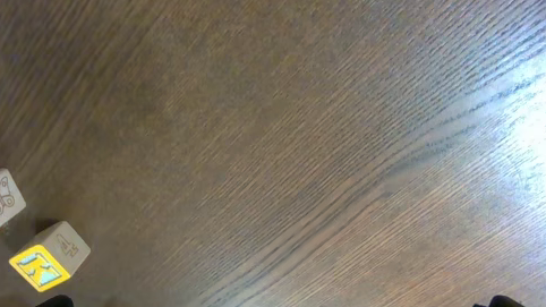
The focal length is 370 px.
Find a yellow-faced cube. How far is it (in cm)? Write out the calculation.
Pixel: (47, 263)
Endpoints: (34, 238), (70, 277)
Apparent size = √((70 - 34)² + (277 - 238)²) = 53 px
Real size ≈ 3.4 cm
Depth = focal length · real size / apparent size = 370 · 3.4 / 53 = 23.7 cm
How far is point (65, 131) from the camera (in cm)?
22.9
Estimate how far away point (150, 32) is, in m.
0.201
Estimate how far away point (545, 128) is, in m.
0.213
